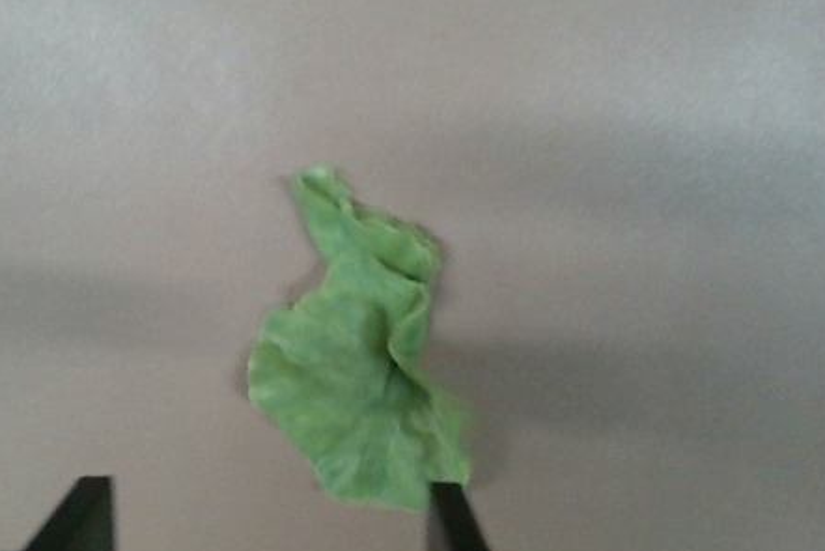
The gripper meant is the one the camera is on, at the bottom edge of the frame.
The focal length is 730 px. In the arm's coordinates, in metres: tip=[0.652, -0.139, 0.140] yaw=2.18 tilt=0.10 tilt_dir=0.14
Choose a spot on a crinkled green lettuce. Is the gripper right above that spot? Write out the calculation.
Crinkled green lettuce: pixel (336, 376)
Where the gripper would land: (305, 351)
Error right in the picture ≈ 0.012 m
Error up in the picture ≈ -0.011 m
Picture right, in the arm's axes = (cos(yaw), sin(yaw)) = (cos(2.18), sin(2.18)) = (-0.572, 0.820)
Picture up, in the arm's axes = (-sin(yaw), cos(yaw)) = (-0.820, -0.572)
Move = error right × picture right + error up × picture up = 0.012 × (-0.572, 0.820) + (-0.011) × (-0.820, -0.572) = (0.002, 0.016) m
Target = tip + move = (0.652, -0.139) + (0.002, 0.016) = (0.654, -0.123) m
Length of the move = √(0.002² + 0.016²) = 0.016 m
Lined up (within 0.02 m)? 0.016 < 0.02, so yes
